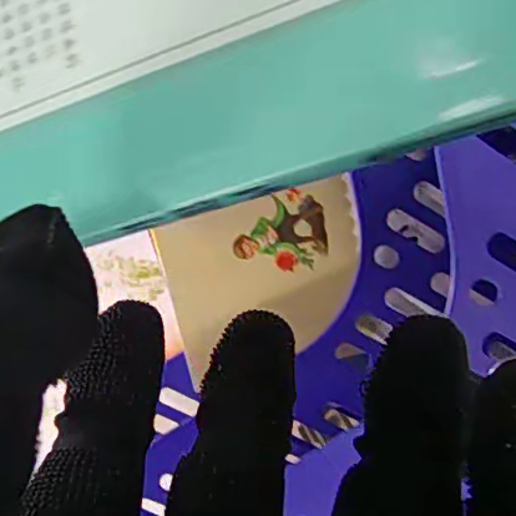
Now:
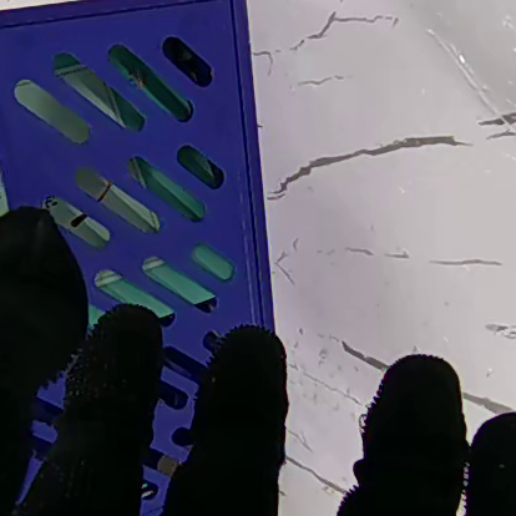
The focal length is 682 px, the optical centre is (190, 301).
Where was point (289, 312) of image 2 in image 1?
out of view
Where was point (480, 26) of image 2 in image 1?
out of view
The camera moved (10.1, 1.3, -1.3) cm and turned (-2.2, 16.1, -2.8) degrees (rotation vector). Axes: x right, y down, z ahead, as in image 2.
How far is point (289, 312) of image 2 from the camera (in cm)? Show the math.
Match in image 1: out of view, so can't triangulate
Estimated depth: about 33.9 cm
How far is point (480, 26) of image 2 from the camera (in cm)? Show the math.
Match in image 1: out of view, so can't triangulate
Estimated depth: about 19.7 cm
